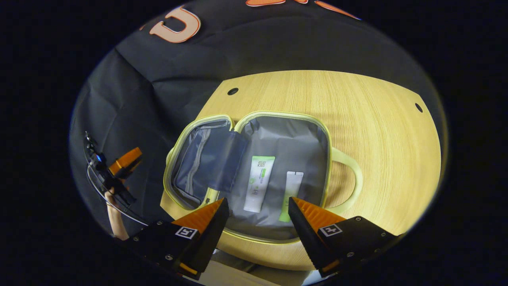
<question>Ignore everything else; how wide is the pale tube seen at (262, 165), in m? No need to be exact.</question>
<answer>Close to 0.04 m.</answer>
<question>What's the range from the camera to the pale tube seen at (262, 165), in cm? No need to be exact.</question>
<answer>I'd estimate 30 cm.</answer>
